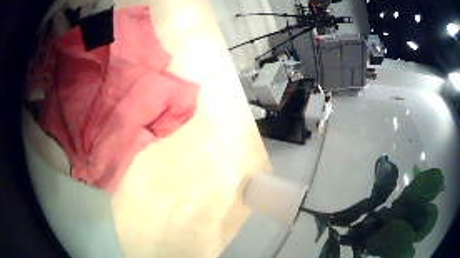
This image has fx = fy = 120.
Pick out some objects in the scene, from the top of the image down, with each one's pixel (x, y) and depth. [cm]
- gray storage box: [340, 59], 142.5 cm
- white box: [269, 85], 116.5 cm
- white box: [315, 105], 108.4 cm

